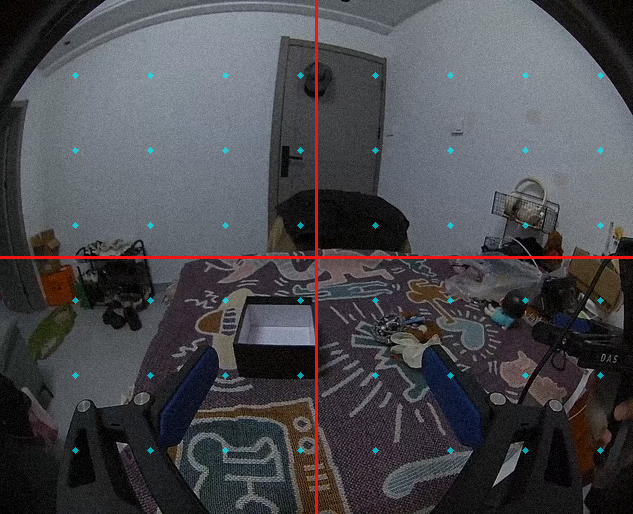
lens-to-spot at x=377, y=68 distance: 144.5 cm
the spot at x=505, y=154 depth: 76.3 cm
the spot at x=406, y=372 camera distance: 32.0 cm
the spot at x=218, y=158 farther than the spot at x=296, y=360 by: 121.1 cm
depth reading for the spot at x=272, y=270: 59.3 cm
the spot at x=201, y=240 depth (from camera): 172.0 cm
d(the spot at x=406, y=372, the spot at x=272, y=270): 39.6 cm
